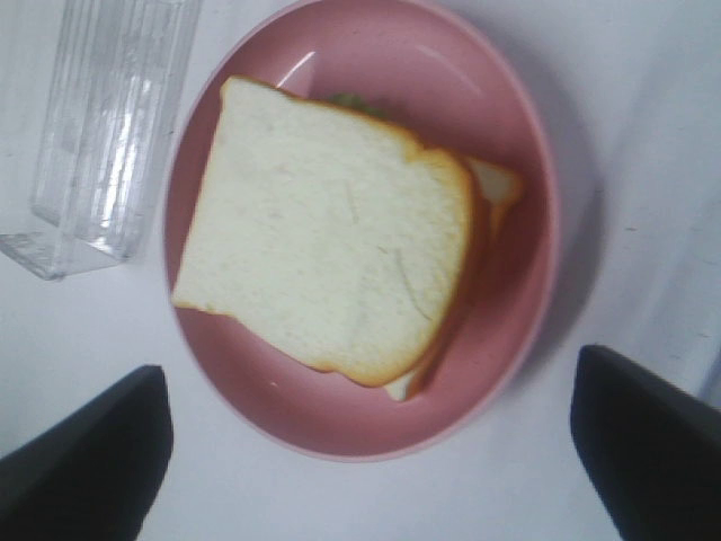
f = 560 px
| planar gripper move to the plate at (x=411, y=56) | right: 26 millimetres, up: 63 millimetres |
| remaining stroke from fingertips to the top bread slice at (x=334, y=233) | 112 millimetres |
| the plate depth along approach from the gripper tips | 162 millimetres |
